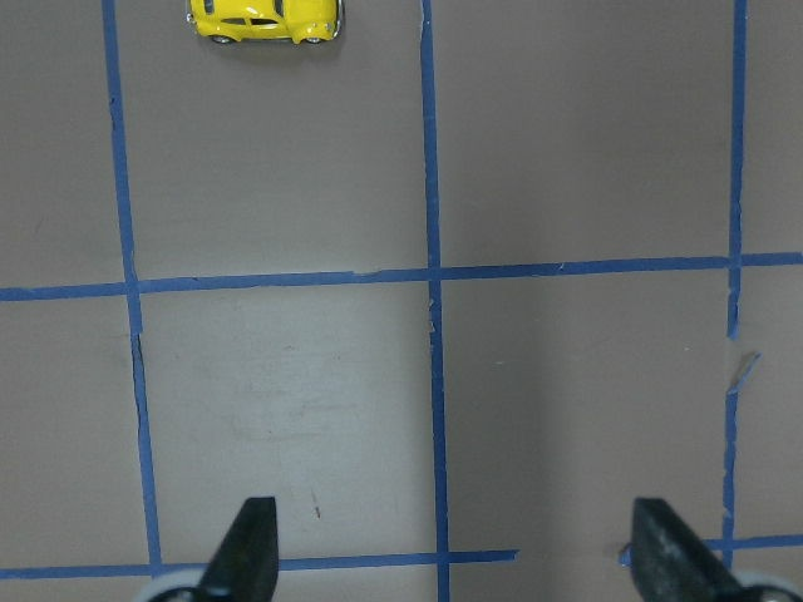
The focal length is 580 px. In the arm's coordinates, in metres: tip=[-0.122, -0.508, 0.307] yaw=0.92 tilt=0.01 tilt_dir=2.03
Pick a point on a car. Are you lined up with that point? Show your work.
Car: pixel (227, 21)
Spot straight below the gripper: (418, 336)
Error right in the picture: about -0.138 m
Error up in the picture: about 0.238 m
Picture right, in the arm's axes = (cos(yaw), sin(yaw)) = (cos(0.92), sin(0.92)) = (0.606, 0.796)
Picture up, in the arm's axes = (-sin(yaw), cos(yaw)) = (-0.796, 0.606)
Move = error right * picture right + error up * picture up = -0.138 * (0.606, 0.796) + 0.238 * (-0.796, 0.606) = (-0.273, 0.034) m
Target = tip + move = (-0.122, -0.508) + (-0.273, 0.034) = (-0.395, -0.474) m
Length of the move = sqrt((-0.273)^2 + 0.034^2) = 0.275 m
Lined up (within 0.02 m)? 0.275 >= 0.02, so no
